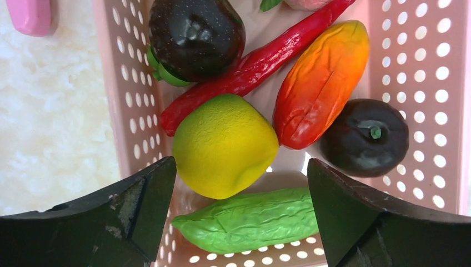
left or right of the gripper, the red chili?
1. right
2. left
1. right
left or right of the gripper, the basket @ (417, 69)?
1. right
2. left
1. right
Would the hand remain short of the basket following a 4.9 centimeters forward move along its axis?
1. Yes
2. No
1. Yes
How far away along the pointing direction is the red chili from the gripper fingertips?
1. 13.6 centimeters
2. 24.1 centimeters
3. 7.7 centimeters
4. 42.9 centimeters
3. 7.7 centimeters
